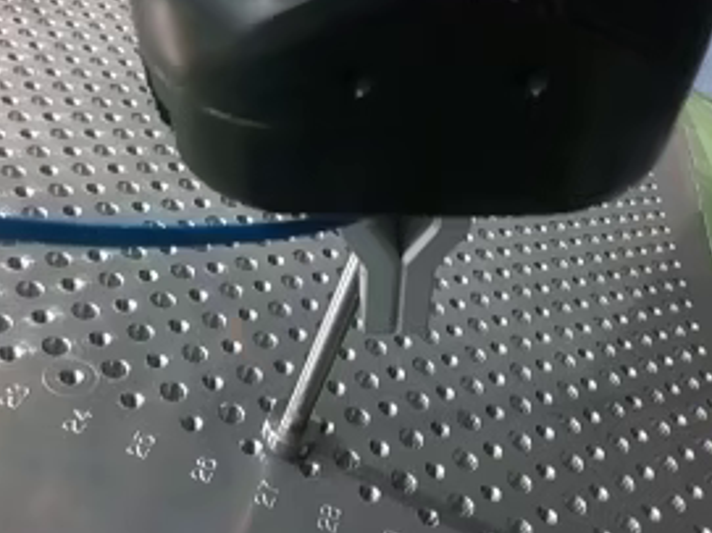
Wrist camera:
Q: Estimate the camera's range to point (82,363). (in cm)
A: Around 25.2 cm.
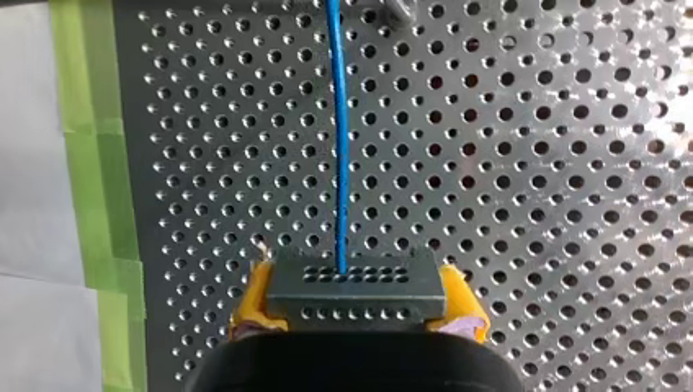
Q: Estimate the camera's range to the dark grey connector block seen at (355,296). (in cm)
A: Around 11.0 cm.
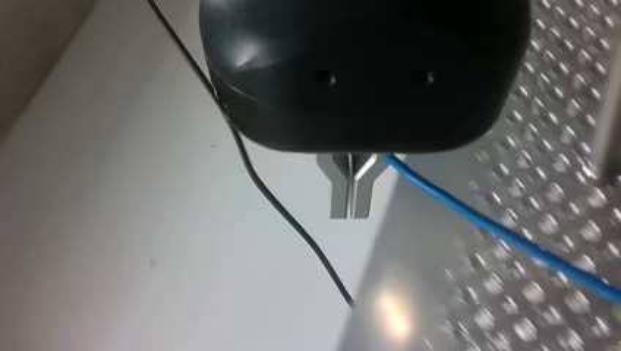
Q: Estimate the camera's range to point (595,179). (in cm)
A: Around 24.6 cm.
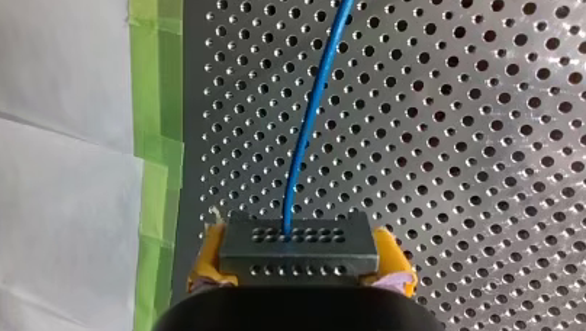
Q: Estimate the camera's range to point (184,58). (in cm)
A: Around 37.4 cm.
